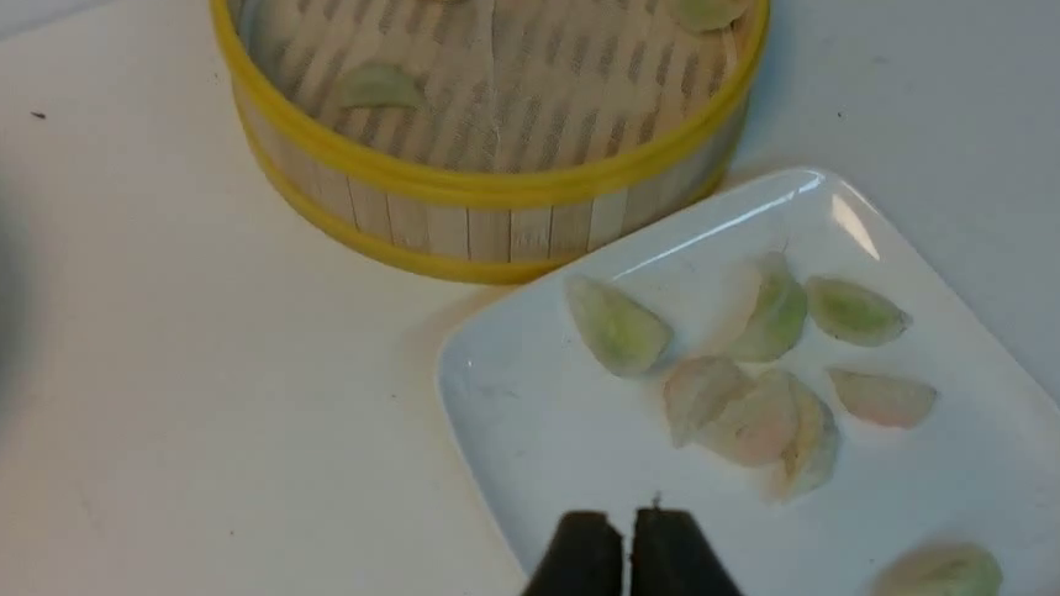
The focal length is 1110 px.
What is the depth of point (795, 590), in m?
0.451
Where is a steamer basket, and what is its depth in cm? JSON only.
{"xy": [570, 137], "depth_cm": 53.3}
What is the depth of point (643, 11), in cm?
58.0
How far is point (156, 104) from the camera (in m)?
0.548
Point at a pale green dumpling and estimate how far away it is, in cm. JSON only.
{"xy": [626, 335], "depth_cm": 48.5}
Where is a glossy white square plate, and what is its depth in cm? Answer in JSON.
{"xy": [992, 479], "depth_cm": 48.6}
